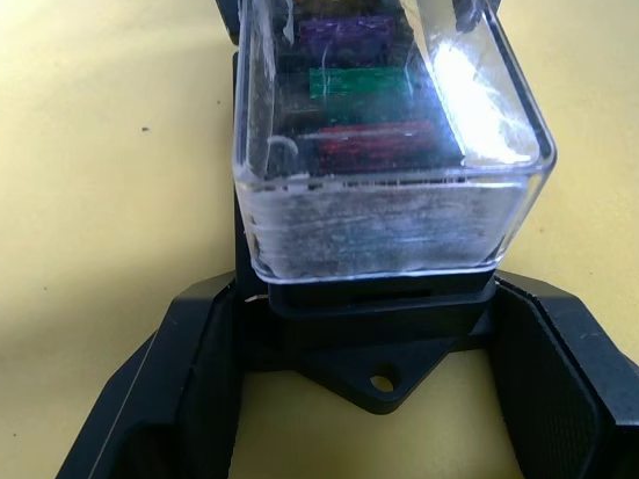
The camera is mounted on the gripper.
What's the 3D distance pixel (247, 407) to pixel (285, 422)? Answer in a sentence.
A straight line from pixel (247, 407) to pixel (285, 422) would be 0.8 cm long.
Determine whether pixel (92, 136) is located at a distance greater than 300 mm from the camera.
no
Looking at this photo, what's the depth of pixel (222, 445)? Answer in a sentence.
From where the picture was taken, pixel (222, 445) is about 7.1 cm away.
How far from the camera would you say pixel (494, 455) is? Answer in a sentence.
Pixel (494, 455) appears at a camera distance of 8.3 cm.
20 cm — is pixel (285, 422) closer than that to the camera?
yes
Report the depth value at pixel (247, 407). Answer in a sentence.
The range from the camera to pixel (247, 407) is 8.9 cm.
